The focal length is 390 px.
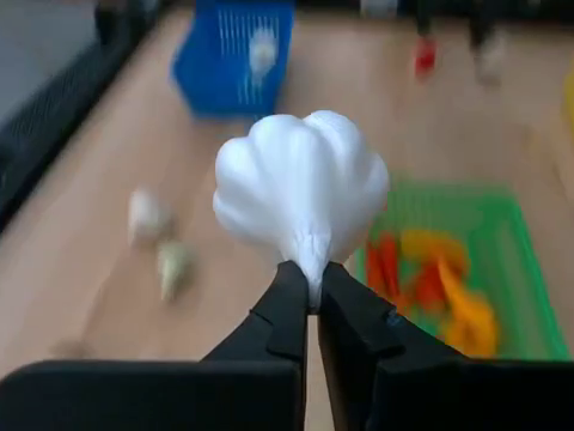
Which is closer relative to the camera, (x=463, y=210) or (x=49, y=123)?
(x=463, y=210)

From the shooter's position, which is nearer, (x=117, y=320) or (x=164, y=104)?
(x=117, y=320)

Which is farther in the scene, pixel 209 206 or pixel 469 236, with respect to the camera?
pixel 209 206

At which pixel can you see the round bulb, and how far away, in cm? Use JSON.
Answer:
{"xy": [301, 181], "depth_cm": 11.6}

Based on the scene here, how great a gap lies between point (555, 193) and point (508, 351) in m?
0.173

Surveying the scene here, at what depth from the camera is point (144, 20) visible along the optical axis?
515 mm

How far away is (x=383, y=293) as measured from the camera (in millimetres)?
284

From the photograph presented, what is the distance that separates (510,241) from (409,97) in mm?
221

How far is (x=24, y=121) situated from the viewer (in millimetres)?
750

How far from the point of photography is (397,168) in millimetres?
371

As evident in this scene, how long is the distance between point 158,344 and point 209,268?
6.8cm

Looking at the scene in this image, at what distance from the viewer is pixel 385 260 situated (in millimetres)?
294

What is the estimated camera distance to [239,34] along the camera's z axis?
1.567 feet

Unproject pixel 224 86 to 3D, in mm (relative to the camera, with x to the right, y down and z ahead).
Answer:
(-63, -128, 385)

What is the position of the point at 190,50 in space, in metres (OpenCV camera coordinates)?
(-0.104, -0.178, 0.416)

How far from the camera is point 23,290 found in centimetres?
29.7

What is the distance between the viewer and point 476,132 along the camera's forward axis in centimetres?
39.8

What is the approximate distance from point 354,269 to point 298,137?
0.186 meters
